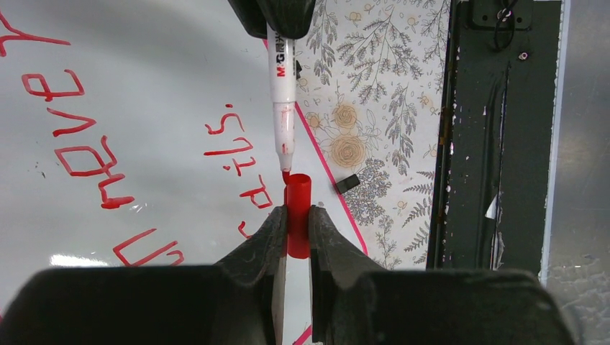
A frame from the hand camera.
> If the aim is to nudge the white marker seen at (283, 72) so it ends up further from the red lettering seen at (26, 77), should the gripper contact the white marker seen at (283, 72) on its left or right side from the camera's perspective?
left
> To nest the red lettering onto the white marker seen at (283, 72), which horizontal direction must the red lettering move as the camera sees it: right or left?
right
> If a depth map placed the red lettering at the distance where the white marker seen at (283, 72) really is, would the mapped distance for the red lettering be too low or too high?
too low
> Scanning the photo from top to bottom, which of the red marker seen at (297, 192) or the red lettering would you reach last?
the red marker
